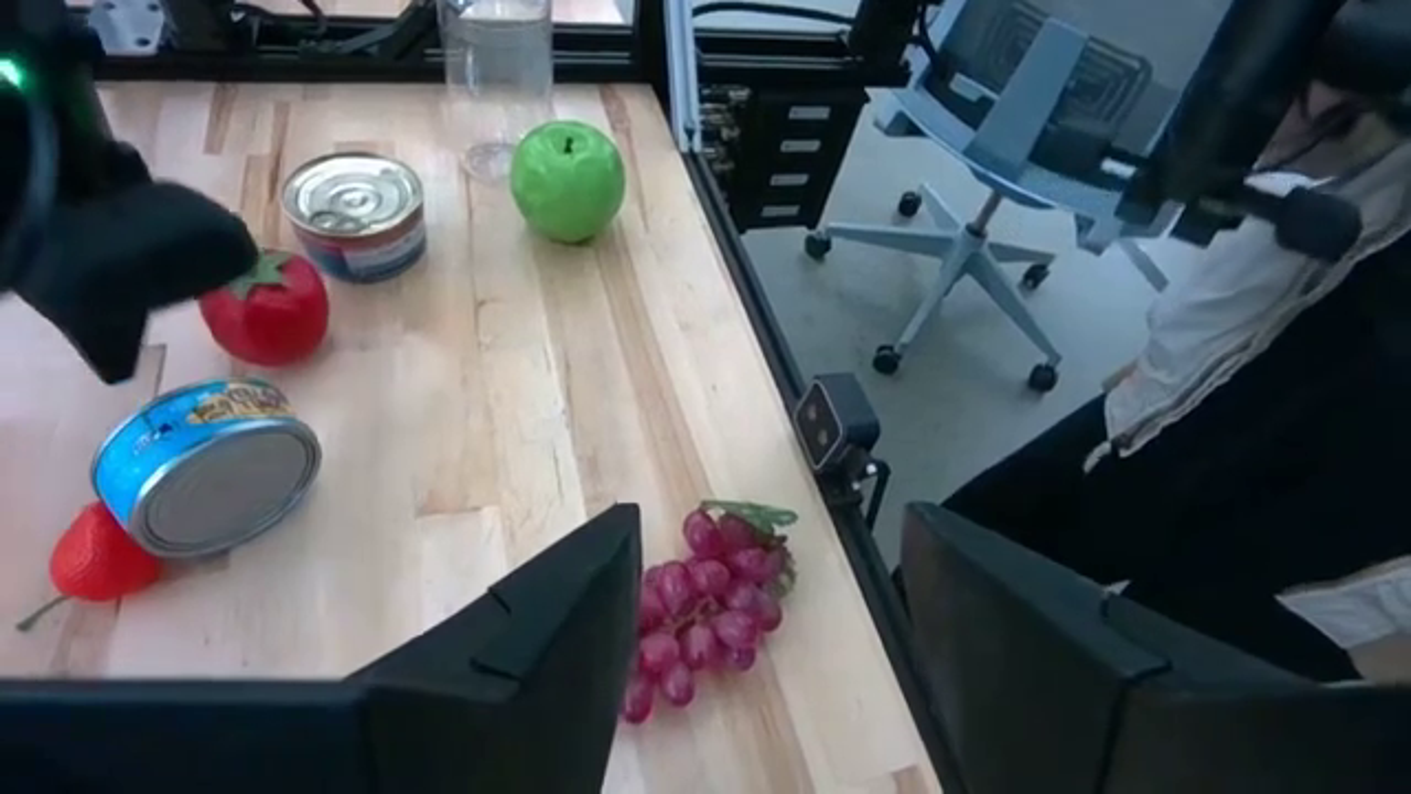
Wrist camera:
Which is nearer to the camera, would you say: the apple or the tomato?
the tomato
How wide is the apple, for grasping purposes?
7.8 centimeters
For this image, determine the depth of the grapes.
34.0 centimeters
